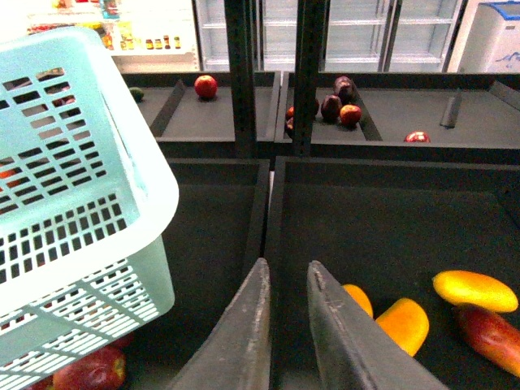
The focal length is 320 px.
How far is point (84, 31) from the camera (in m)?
0.321
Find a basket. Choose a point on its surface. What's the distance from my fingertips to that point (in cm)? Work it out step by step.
Where the fingertips would meet: at (285, 271), depth ≈ 10.0 cm
Basket: at (81, 210), depth ≈ 42.8 cm
Forward = object depth - fingertip depth = 42.8 - 10.0 = 32.8 cm
Right of the fingertips ≈ -24.5 cm
Down from the fingertips ≈ -0.7 cm
Straight-line distance = √(forward² + right² + down²) = √(32.8² + (-24.5)² + (-0.7)²) = 40.9 cm
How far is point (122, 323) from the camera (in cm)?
29.3
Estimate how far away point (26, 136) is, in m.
0.353
